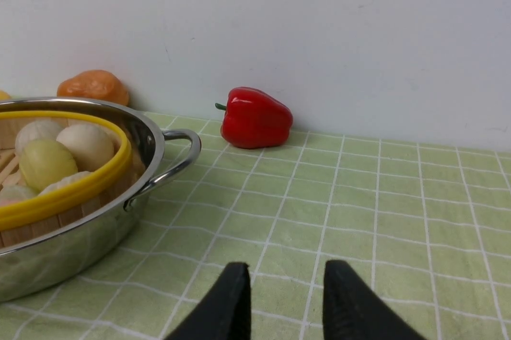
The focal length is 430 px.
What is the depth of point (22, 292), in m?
0.328
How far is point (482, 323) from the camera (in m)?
0.330
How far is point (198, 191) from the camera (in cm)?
47.4
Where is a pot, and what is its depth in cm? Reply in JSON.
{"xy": [5, 273], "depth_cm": 29.9}
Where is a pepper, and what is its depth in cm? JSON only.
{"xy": [257, 122], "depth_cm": 53.2}
